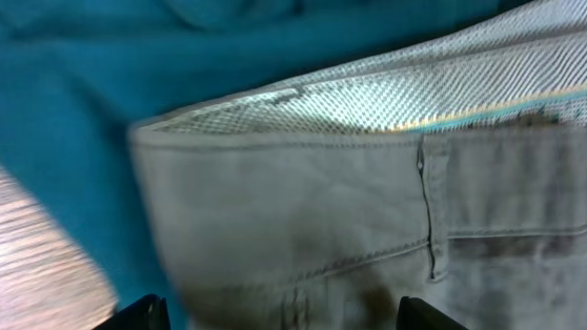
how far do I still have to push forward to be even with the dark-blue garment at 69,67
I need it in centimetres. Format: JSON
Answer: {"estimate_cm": 3.5}
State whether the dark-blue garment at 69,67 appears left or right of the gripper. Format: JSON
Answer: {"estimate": "left"}
